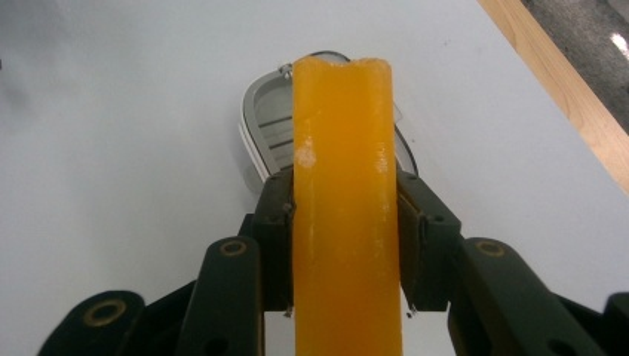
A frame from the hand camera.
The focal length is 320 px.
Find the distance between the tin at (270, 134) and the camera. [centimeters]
20.2
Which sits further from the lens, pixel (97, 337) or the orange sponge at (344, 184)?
orange sponge at (344, 184)
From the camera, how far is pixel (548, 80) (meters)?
0.291
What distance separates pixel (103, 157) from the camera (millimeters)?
241
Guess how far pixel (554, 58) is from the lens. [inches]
11.7
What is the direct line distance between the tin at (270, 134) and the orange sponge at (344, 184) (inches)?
4.8
